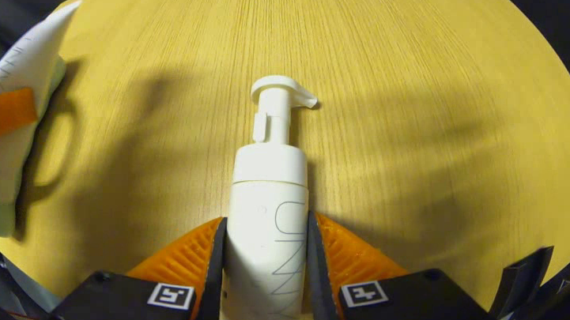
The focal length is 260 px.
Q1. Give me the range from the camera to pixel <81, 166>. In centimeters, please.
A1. 17.4 cm

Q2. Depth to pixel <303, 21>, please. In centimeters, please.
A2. 21.2 cm

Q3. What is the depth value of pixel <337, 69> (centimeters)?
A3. 18.6 cm

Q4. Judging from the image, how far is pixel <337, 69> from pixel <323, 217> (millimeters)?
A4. 129 mm

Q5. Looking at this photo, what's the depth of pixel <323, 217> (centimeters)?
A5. 13.8 cm

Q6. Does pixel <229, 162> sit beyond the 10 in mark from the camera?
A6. no

